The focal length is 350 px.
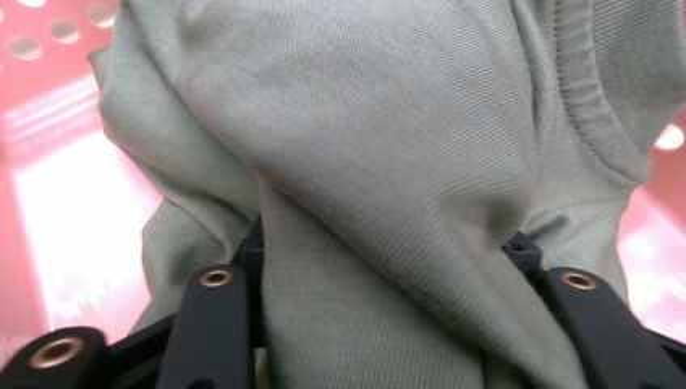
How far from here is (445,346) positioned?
0.06m

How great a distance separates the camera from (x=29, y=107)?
5.71 inches

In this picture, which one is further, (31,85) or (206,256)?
(31,85)

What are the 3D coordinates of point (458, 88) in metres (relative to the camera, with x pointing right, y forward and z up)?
(0.023, 0.070, 0.021)

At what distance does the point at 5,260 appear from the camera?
0.12m

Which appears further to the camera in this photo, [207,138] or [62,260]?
[62,260]

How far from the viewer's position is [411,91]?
68 millimetres

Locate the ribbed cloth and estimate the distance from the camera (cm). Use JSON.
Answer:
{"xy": [389, 201], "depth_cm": 6.1}

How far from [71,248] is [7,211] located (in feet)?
0.09

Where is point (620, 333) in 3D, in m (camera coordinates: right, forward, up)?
(0.047, 0.059, -0.023)

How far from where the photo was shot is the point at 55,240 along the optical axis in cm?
12.8

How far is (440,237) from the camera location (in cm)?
5.9

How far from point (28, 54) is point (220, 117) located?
4.76 inches

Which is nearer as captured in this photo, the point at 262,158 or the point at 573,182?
the point at 262,158

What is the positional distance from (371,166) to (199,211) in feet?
0.20

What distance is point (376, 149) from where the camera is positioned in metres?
0.06

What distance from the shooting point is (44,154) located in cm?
13.8
